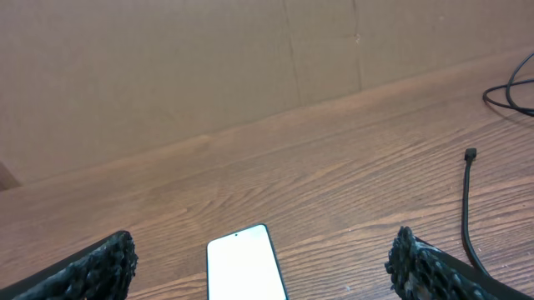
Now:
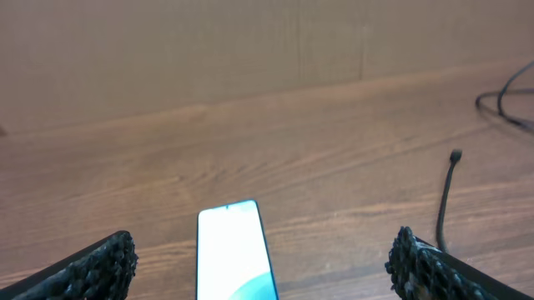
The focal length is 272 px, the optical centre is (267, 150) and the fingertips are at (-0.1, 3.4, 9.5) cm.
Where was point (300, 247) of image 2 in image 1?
[316, 268]
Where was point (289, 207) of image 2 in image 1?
[300, 227]
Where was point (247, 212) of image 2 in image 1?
[257, 237]
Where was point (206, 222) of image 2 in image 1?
[215, 251]
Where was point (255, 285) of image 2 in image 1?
out of view
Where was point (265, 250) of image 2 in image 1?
[279, 275]
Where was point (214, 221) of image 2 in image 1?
[223, 250]
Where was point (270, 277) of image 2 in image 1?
out of view
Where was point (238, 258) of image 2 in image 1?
[250, 287]
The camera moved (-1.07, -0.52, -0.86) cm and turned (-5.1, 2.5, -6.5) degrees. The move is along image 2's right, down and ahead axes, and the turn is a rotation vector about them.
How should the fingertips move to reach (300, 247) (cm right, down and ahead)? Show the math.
Same point in image 1: (316, 268)
Lens distortion: small
Without the rotation = (316, 268) rotated by (5.1, -2.5, 6.5) degrees = (291, 244)
Disparity in x = 291 - 300 = -9 px, too small to triangulate
Depth by eye: about 29.0 cm
Right of the camera = (x - centre x) * depth / focal length = (300 - 267) * 29.0 / 272 = 3.5 cm
Down from the camera = (y - centre y) * depth / focal length = (247 - 150) * 29.0 / 272 = 10.3 cm
Offset = (right, down, depth) - fingertips = (3.5, 10.3, 29.0) - (-0.1, 3.4, 9.5) = (3.6, 6.9, 19.5) cm
Would closing now pinch that exact spot? no
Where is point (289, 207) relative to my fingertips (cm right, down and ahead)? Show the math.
Same point in image 1: (300, 227)
Lens distortion: small
Without the rotation = (300, 227) rotated by (5.1, -2.5, 6.5) degrees = (280, 204)
Disparity in x = 280 - 289 = -9 px, too small to triangulate
Depth by eye: about 33.9 cm
Right of the camera = (x - centre x) * depth / focal length = (289 - 267) * 33.9 / 272 = 2.7 cm
Down from the camera = (y - centre y) * depth / focal length = (207 - 150) * 33.9 / 272 = 7.1 cm
Offset = (right, down, depth) - fingertips = (2.7, 7.1, 33.9) - (-0.1, 3.4, 9.5) = (2.8, 3.7, 24.4) cm
Would closing now pinch that exact spot? no
